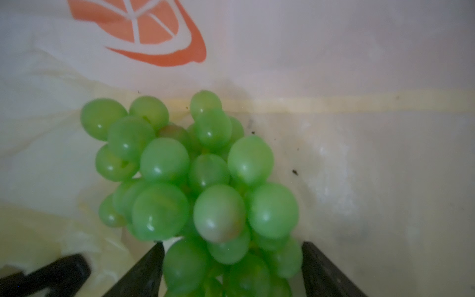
Only counting the approach direction, the plastic bag at (348,79) is forward of the fingertip plane by 5.0 cm.
Relative to where the gripper currently aims, the plastic bag at (348,79) lies 7.4 cm right and 8.1 cm up.
